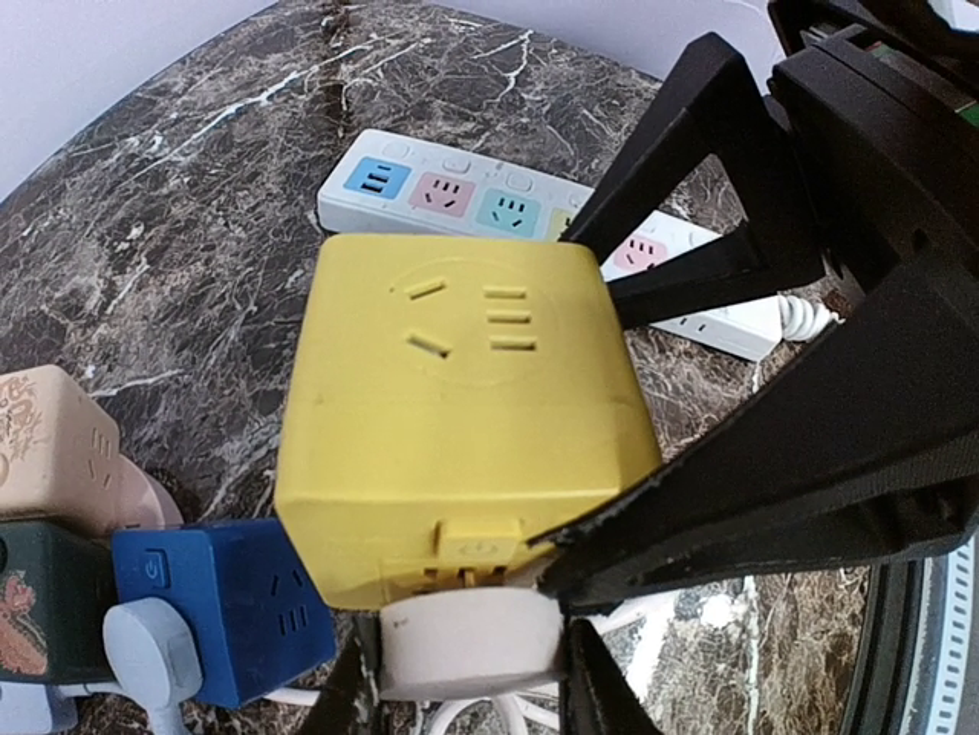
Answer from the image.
Looking at this photo, which side of the yellow cube socket holds the white plug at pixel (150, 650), left or right? left
From the camera's view, to sweep the white plug away from the gripper, do you sweep to the left? yes
Would a student be correct in claiming the camera is closer to the yellow cube socket than to the white plug? yes
